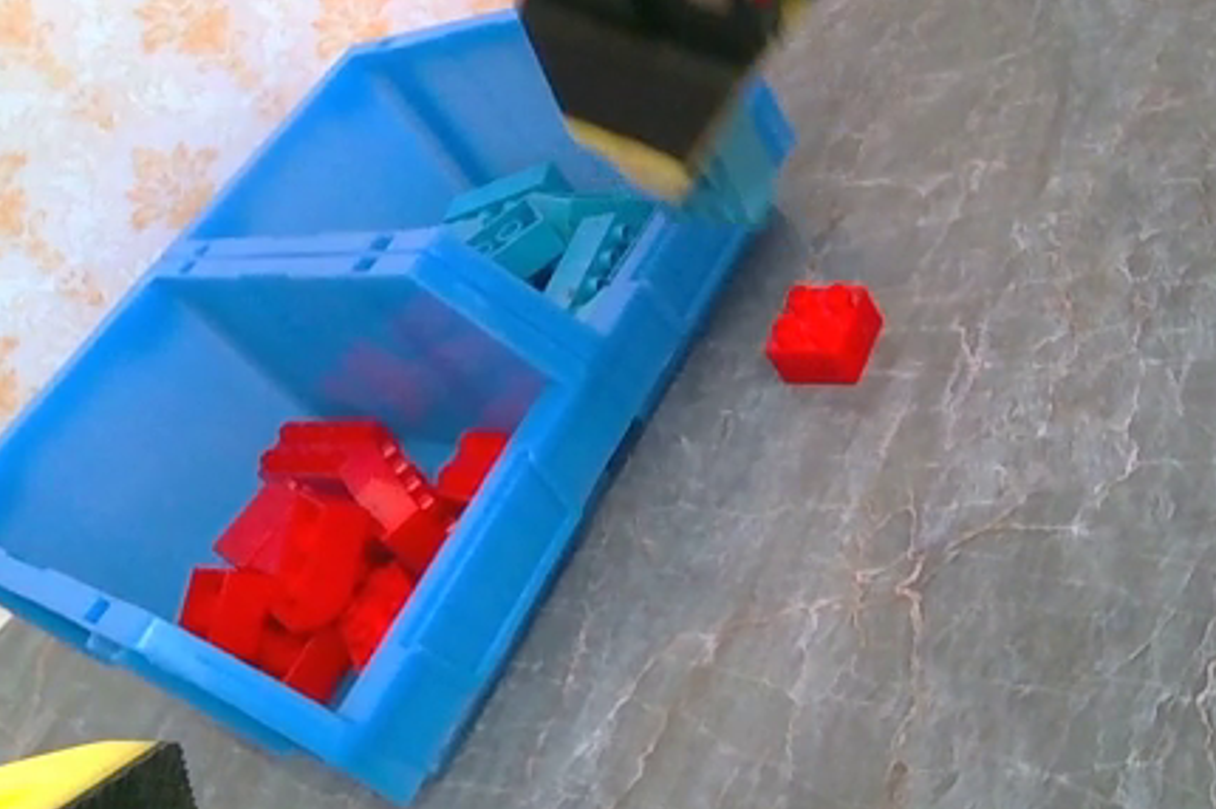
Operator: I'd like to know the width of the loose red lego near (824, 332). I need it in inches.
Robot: About 1.6 in.
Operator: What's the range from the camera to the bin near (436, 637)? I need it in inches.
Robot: About 13.7 in.
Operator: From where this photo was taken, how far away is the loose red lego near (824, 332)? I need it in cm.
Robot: About 40.1 cm.
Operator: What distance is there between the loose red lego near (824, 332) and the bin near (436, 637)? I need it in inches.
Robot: About 6.6 in.
